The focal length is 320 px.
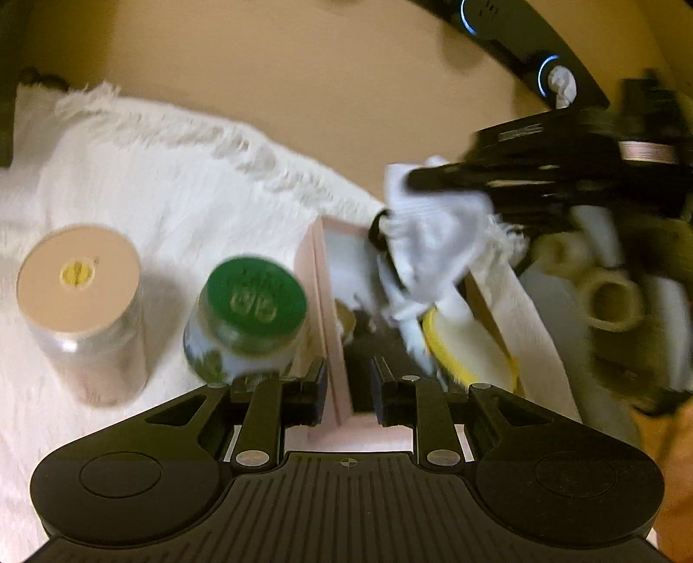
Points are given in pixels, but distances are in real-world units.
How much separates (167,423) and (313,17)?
34.0 centimetres

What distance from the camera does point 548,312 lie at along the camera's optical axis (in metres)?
0.390

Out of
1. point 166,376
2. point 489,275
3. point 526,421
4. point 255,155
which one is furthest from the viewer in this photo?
point 489,275

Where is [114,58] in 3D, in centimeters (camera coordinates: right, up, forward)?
(-25.7, 25.2, 21.6)

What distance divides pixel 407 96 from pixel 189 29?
248 millimetres

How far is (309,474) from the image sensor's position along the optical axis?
2.19 inches

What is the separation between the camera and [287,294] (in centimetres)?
20.1

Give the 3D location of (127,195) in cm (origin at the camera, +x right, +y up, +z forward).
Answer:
(-21.9, 9.2, 25.9)

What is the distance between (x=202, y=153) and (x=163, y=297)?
0.152m

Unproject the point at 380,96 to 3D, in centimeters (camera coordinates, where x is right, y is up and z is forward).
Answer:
(3.6, 20.8, 30.8)

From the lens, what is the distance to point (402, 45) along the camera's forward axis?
0.857 ft

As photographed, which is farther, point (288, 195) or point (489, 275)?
point (489, 275)

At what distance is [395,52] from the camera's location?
0.267 meters

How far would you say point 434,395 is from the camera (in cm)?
8.9

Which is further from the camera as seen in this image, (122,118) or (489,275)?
(489,275)

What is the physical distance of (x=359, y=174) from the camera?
0.388 metres

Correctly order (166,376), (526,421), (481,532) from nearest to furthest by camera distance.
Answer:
(481,532), (526,421), (166,376)

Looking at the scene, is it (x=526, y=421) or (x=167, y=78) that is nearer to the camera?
(x=526, y=421)

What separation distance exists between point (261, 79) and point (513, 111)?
29.5 cm

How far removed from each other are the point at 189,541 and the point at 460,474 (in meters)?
0.053

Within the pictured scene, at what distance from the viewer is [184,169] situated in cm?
28.4

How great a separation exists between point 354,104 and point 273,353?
0.276 meters

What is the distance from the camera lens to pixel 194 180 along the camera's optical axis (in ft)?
0.955
